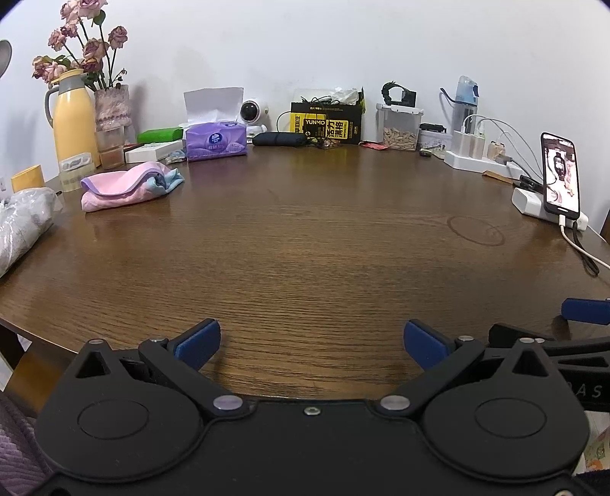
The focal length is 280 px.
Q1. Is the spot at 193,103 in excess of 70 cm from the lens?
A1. No.

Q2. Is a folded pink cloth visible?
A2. Yes.

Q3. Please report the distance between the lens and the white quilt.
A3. White quilt not found.

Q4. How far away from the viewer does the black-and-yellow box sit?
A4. Approximately 71.3 cm.

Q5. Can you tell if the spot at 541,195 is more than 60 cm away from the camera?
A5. No.

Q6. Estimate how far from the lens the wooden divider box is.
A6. Not in view.

